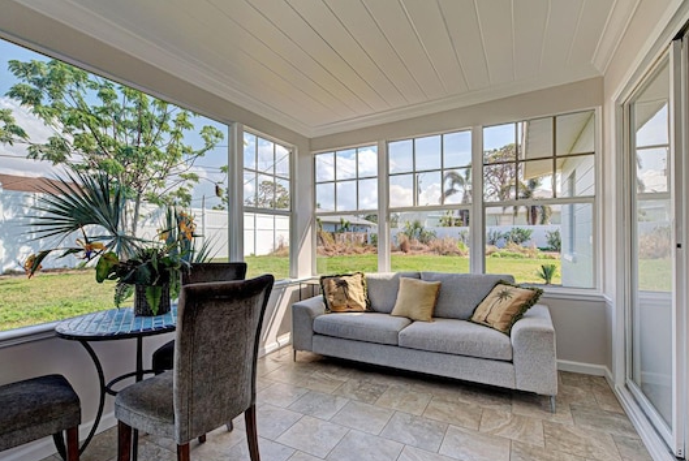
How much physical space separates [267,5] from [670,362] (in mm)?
3026

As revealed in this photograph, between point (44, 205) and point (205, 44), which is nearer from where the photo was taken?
point (44, 205)

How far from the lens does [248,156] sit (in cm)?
340

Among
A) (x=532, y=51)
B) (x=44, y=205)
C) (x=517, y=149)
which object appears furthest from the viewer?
(x=517, y=149)

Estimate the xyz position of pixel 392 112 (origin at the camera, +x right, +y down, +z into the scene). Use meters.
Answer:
(0.52, -1.32, 3.75)

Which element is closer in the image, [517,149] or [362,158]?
[517,149]

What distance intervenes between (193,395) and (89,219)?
4.47 feet

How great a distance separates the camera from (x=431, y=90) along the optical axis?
129 inches

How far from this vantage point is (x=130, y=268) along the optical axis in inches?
72.3

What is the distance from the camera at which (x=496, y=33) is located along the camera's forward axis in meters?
2.38

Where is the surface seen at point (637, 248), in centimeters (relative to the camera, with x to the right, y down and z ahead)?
(198, 12, 239)

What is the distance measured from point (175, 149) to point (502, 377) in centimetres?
310

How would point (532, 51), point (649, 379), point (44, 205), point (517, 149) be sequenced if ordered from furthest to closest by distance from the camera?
point (517, 149) > point (532, 51) > point (649, 379) > point (44, 205)

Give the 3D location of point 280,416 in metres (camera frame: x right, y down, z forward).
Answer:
(-0.45, 1.29, 2.25)

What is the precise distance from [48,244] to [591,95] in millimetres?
4299

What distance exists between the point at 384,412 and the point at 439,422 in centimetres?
36

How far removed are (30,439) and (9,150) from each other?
1541 mm

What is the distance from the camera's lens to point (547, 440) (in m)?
2.02

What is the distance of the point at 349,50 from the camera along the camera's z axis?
250 centimetres

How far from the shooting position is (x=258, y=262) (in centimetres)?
351

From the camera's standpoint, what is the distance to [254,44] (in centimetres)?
238

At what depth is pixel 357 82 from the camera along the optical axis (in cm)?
303

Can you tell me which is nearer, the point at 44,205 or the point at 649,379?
the point at 44,205
